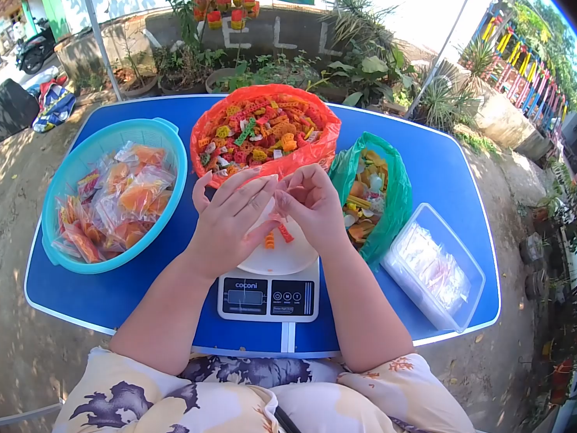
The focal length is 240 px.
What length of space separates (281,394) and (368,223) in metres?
0.337

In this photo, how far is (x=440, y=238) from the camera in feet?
1.460

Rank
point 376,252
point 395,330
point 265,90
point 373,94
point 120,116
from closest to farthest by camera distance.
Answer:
point 395,330
point 376,252
point 265,90
point 120,116
point 373,94

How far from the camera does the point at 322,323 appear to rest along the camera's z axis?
0.357m

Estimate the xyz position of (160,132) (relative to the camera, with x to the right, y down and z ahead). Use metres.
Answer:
(-0.241, -0.167, 0.392)

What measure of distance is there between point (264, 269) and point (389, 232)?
0.235m

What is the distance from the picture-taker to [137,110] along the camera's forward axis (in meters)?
0.557

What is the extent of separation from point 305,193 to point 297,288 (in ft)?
0.485

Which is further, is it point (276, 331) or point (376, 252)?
point (376, 252)

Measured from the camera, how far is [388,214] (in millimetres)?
421

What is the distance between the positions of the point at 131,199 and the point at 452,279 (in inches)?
23.33

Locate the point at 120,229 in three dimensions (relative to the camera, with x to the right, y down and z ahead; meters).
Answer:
(-0.255, 0.017, 0.299)

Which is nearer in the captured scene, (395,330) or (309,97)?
(395,330)

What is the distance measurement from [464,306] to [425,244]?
0.165 m

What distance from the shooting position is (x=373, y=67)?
119.3cm

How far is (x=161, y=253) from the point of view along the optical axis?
35.0 centimetres

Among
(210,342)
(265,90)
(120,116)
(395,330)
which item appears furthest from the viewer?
(120,116)

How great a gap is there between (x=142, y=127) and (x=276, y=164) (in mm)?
289

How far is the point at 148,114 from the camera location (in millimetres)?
573

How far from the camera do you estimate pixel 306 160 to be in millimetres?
399

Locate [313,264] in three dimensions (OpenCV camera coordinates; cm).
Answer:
(4.1, 7.7, 38.0)

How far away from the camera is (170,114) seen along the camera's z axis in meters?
0.616

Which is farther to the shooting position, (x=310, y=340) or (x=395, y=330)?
(x=310, y=340)
